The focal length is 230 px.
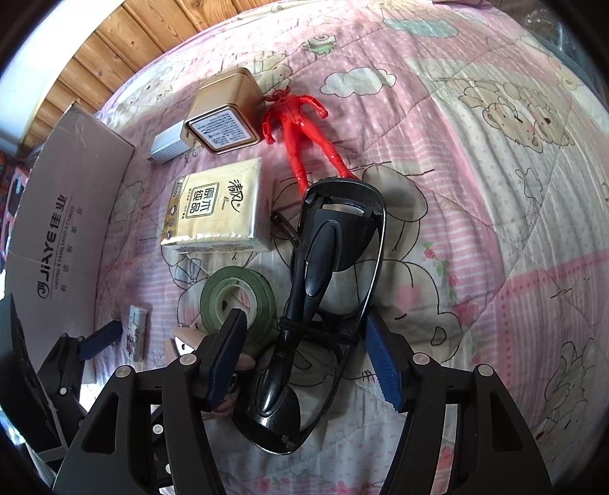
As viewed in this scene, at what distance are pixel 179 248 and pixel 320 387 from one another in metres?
0.124

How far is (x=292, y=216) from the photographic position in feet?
0.460

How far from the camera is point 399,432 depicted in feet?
0.303

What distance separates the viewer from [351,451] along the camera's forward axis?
0.313 ft

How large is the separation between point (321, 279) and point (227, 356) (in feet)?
0.172

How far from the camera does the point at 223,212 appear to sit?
127 millimetres

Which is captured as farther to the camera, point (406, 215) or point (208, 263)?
point (208, 263)

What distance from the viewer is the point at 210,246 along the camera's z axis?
0.136 m

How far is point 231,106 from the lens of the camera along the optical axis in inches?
5.02

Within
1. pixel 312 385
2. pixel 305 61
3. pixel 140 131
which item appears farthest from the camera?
pixel 140 131

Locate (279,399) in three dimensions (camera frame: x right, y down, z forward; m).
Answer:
(-0.010, 0.068, 0.093)

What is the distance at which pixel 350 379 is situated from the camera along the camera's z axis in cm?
10.9

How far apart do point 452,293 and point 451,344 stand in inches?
1.09

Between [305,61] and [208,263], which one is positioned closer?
[208,263]

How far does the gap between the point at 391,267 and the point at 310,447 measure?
114 millimetres

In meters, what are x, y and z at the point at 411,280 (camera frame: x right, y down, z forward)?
(0.057, 0.014, 0.113)

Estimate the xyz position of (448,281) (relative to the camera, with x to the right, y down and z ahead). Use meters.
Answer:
(0.078, 0.015, 0.107)

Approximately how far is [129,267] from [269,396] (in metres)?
0.173

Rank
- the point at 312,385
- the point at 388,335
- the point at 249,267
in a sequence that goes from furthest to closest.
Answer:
the point at 249,267
the point at 312,385
the point at 388,335

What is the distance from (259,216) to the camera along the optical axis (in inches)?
4.98

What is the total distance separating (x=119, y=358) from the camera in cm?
15.7

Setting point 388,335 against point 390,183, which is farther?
point 390,183

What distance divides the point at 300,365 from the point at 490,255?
12.5 centimetres
